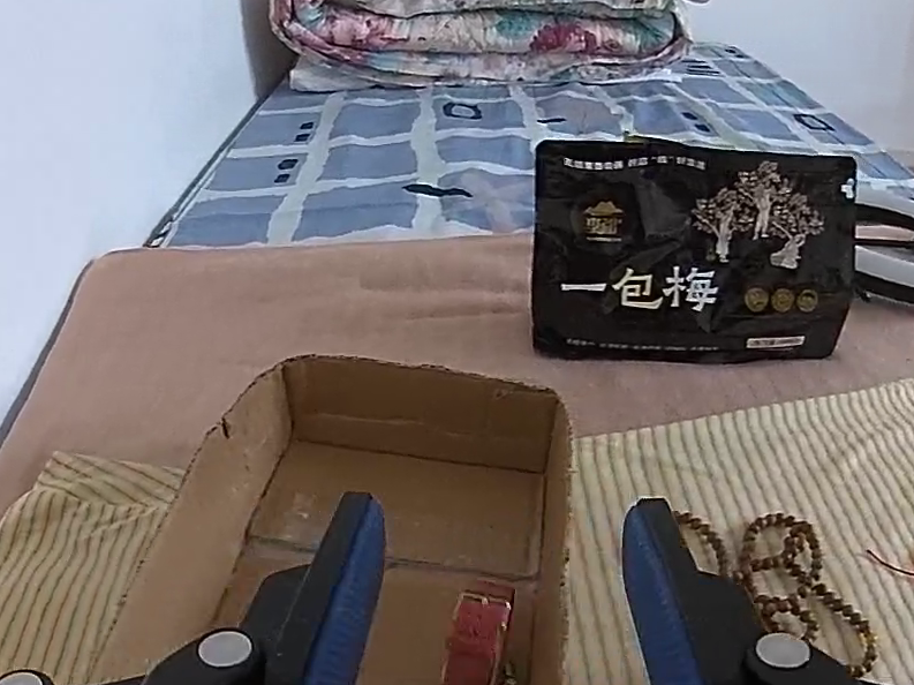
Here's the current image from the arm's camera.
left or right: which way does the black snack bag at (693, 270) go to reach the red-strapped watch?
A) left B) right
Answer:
A
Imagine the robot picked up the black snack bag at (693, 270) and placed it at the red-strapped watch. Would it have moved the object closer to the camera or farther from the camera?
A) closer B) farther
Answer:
A
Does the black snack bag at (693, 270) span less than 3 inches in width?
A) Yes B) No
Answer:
B
